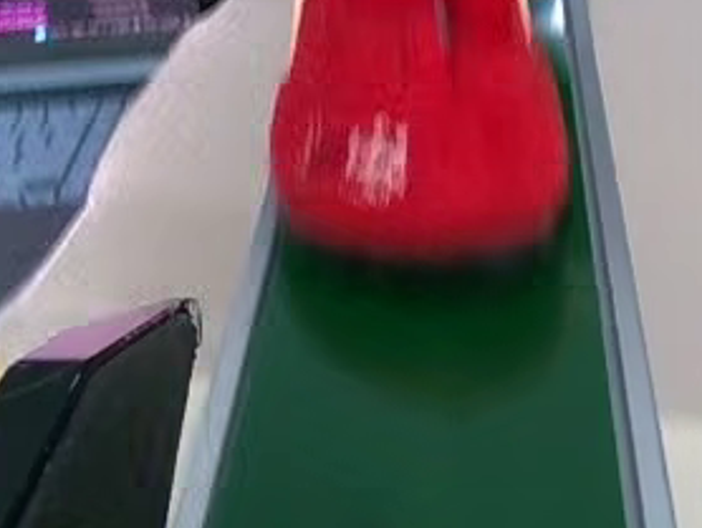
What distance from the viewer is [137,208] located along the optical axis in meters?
0.34

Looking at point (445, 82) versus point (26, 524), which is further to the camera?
point (445, 82)

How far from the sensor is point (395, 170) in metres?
0.17

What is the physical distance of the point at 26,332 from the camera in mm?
303

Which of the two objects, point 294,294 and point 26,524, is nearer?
point 26,524

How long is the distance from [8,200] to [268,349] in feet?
1.17

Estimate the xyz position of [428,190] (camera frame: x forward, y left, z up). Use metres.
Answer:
(0.169, -0.013, 0.012)

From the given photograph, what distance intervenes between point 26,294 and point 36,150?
0.22 meters

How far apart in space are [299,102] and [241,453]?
6.1 centimetres

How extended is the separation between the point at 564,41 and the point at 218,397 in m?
0.15

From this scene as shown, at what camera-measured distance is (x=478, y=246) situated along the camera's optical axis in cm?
17.5

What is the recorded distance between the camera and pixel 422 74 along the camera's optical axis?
0.549ft

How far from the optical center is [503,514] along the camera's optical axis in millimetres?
141

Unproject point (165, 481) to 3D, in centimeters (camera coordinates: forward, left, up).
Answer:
(9.5, 1.7, -2.0)

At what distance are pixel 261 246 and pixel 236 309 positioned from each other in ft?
0.06

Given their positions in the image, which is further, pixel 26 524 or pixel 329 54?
pixel 329 54

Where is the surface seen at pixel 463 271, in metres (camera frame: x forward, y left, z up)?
(0.181, -0.021, -0.001)

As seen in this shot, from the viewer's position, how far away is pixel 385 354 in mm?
168

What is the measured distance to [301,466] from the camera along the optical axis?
151 millimetres

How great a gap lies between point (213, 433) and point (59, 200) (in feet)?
1.15

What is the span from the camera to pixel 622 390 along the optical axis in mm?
157
